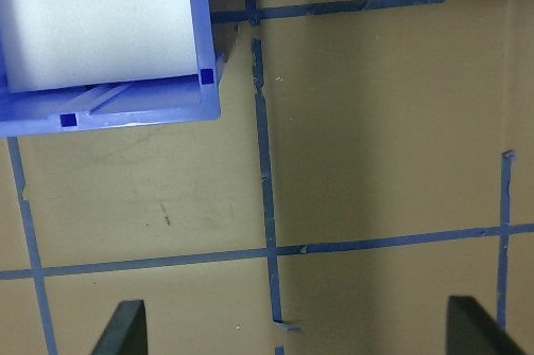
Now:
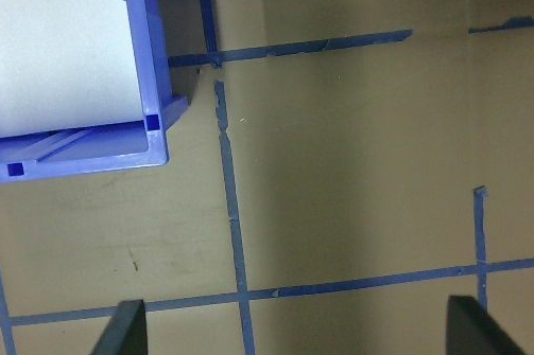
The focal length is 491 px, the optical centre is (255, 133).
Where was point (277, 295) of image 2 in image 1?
[305, 251]
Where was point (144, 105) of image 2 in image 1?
[199, 59]
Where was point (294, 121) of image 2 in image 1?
[330, 81]
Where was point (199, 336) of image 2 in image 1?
[227, 289]
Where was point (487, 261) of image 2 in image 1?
[511, 223]
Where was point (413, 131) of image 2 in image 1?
[447, 95]
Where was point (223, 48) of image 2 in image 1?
[262, 5]
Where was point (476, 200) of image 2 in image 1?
[504, 164]
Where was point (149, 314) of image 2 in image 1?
[180, 267]
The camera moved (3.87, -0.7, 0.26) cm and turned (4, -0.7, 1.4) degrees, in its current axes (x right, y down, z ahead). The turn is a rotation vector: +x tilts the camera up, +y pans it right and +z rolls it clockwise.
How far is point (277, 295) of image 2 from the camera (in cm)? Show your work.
In image 1: (305, 251)
Lens distortion: small
Without the rotation = (305, 251) rotated by (-4, 0.7, -1.4) degrees = (315, 287)
Shift in x = 315 - 277 = 38 px
Pixels from centre = 315 - 255 = 60 px
Depth = (focal length · move right - pixels from centre · move ahead) / shift = (491 · 3.87 - 60 · 0.26) / 38 = (1900.17 - 15.6) / 38 = 1884.57 / 38 = 49.6 cm
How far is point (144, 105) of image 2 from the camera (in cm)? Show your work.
In image 1: (199, 59)
Lens distortion: small
Without the rotation = (199, 59) rotated by (-4, 0.7, -1.4) degrees = (204, 95)
Shift in x = 204 - 144 = 60 px
Pixels from centre = 204 - 255 = -51 px
Depth = (focal length · move right - pixels from centre · move ahead) / shift = (491 · 3.87 - (-51) · 0.26) / 60 = (1900.17 - (-13.26)) / 60 = 1913.43 / 60 = 31.9 cm
